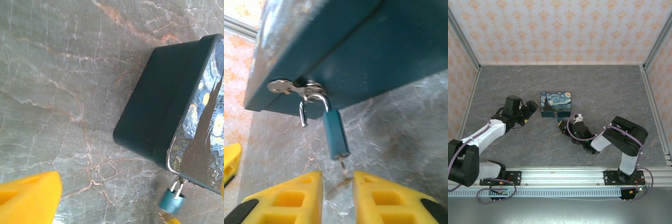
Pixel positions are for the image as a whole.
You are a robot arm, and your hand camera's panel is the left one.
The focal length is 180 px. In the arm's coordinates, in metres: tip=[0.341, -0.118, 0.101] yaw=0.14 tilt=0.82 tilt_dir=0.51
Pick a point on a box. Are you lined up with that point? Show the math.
Box: pixel (178, 93)
Where the gripper would land if lowered straight down: (67, 140)
Offset right in the picture ≈ 0.068 m
Offset up in the picture ≈ 0.039 m
Picture right, in the arm's axes = (cos(yaw), sin(yaw)) = (cos(0.14), sin(0.14)) = (0.990, 0.140)
Picture up, in the arm's axes = (-sin(yaw), cos(yaw)) = (-0.140, 0.990)
Move = offset right · picture right + offset up · picture up = 0.068 · (0.990, 0.140) + 0.039 · (-0.140, 0.990) = (0.062, 0.048) m
New position = tip + move = (0.341, -0.118) + (0.062, 0.048) = (0.403, -0.070) m
Distance to move = √(0.062² + 0.048²) = 0.078 m
Lined up (within 0.02 m)? 0.078 ≥ 0.02, so no
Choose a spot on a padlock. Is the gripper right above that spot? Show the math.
Padlock: pixel (172, 199)
Where the gripper would land if lowered straight down: (67, 140)
Offset right in the picture ≈ 0.125 m
Offset up in the picture ≈ -0.110 m
Picture right, in the arm's axes = (cos(yaw), sin(yaw)) = (cos(0.14), sin(0.14)) = (0.990, 0.140)
Picture up, in the arm's axes = (-sin(yaw), cos(yaw)) = (-0.140, 0.990)
Move = offset right · picture right + offset up · picture up = 0.125 · (0.990, 0.140) + (-0.110) · (-0.140, 0.990) = (0.139, -0.091) m
New position = tip + move = (0.341, -0.118) + (0.139, -0.091) = (0.480, -0.209) m
Distance to move = √(0.139² + (-0.091)²) = 0.166 m
Lined up (within 0.02 m)? 0.166 ≥ 0.02, so no
